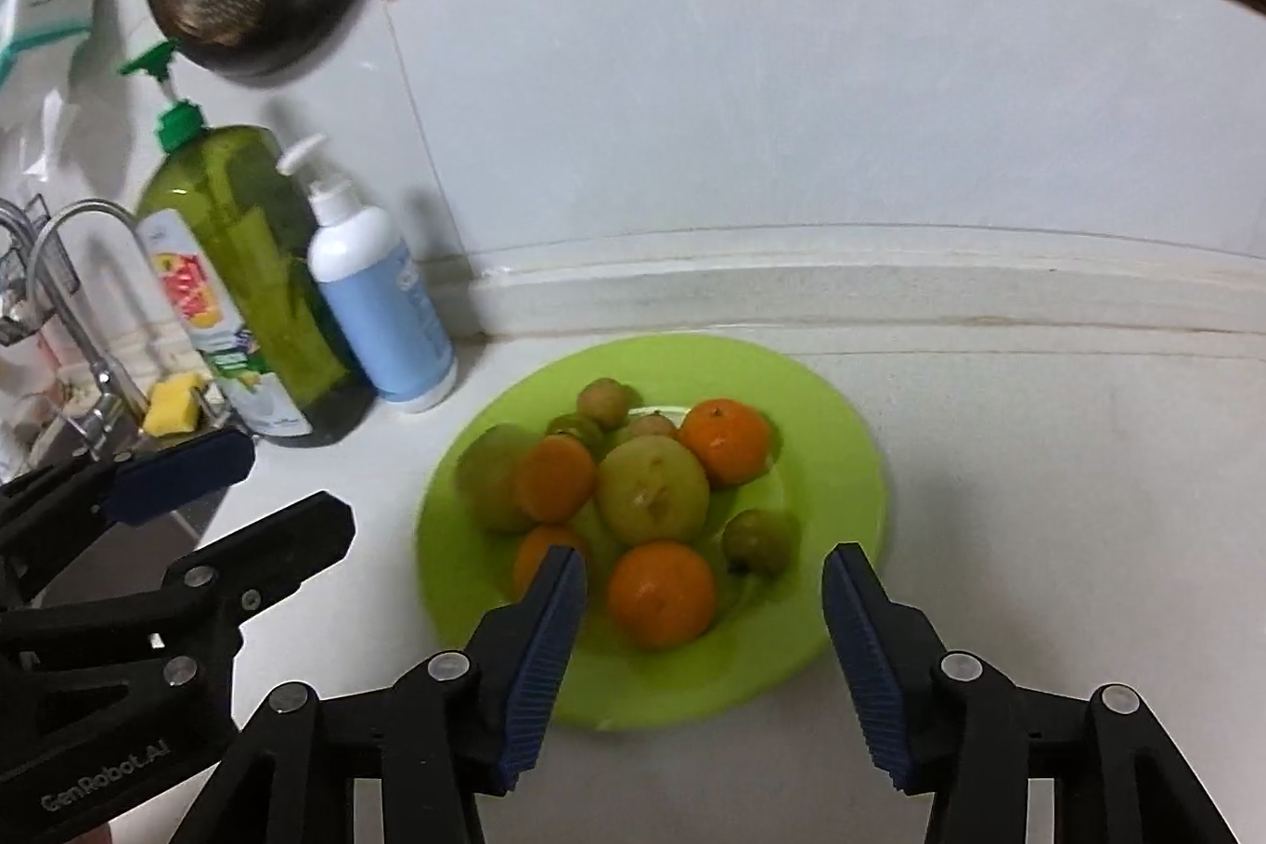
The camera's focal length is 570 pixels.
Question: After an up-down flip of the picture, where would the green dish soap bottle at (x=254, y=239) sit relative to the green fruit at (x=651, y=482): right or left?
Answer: Left.

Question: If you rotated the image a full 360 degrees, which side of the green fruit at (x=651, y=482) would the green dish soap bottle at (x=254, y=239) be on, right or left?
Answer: Left.

